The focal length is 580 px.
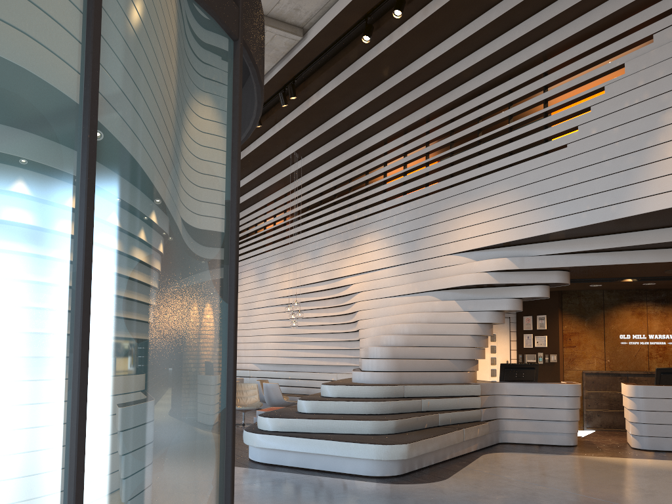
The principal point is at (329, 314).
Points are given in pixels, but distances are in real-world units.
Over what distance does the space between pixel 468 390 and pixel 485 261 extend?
1.87 m

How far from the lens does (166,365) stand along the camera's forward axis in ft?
5.34

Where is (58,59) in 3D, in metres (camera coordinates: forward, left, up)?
(1.38, 0.65, 0.61)

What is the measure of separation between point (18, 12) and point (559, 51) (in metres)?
7.64

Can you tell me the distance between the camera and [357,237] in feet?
36.7

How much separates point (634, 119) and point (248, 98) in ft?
17.4

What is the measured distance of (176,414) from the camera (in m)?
1.66

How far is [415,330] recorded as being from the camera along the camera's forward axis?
874 cm

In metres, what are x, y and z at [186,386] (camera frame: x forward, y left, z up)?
(1.71, 0.42, -0.21)

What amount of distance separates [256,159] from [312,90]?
11.1 ft

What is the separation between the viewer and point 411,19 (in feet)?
26.0

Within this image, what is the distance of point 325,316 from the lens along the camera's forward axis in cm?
1292

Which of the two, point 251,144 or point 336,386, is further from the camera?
point 251,144

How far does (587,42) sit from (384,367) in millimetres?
4839

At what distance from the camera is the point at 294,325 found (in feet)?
39.2

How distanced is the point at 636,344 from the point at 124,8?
10712 mm

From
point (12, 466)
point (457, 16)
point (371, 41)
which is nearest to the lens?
point (12, 466)

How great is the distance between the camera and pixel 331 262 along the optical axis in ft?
39.4

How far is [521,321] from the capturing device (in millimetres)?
11343

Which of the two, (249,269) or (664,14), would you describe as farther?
(249,269)

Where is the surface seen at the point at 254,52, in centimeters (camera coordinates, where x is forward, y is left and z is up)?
(228, 29, 103)

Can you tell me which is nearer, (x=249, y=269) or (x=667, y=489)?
(x=667, y=489)

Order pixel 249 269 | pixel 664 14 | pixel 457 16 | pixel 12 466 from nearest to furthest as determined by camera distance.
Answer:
1. pixel 12 466
2. pixel 664 14
3. pixel 457 16
4. pixel 249 269
